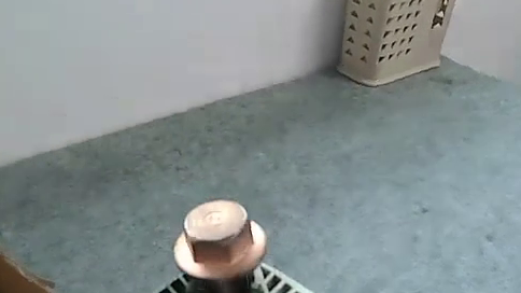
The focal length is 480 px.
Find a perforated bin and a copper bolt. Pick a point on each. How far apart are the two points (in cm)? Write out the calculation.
Perforated bin: at (403, 3), depth ≈ 56.0 cm
Copper bolt: at (220, 240), depth ≈ 11.3 cm
Gap in the image plane ≈ 30.5 cm
Depth gap = 56.0 - 11.3 = 44.7 cm
Total distance = √(gap in the image plane² + depth gap²) = √(30.5² + 44.7²) = 54.1 cm
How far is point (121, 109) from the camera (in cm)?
50.2
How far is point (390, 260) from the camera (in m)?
0.36
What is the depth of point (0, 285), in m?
0.32
